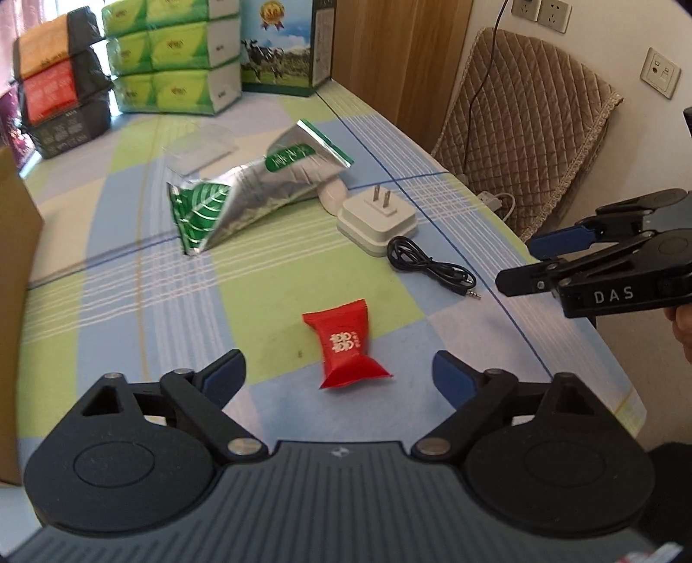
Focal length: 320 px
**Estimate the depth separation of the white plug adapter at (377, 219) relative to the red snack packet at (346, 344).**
about 7.9 centimeters

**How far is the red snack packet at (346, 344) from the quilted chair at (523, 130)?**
about 72.2 centimeters

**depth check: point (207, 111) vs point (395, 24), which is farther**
point (395, 24)

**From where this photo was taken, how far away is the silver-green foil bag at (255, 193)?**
about 29.3 centimeters

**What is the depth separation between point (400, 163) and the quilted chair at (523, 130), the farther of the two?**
about 22.6 centimeters

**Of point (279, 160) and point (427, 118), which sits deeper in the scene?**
point (427, 118)

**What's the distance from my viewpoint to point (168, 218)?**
about 30.9 centimeters

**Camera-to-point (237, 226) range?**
about 29.5 centimeters

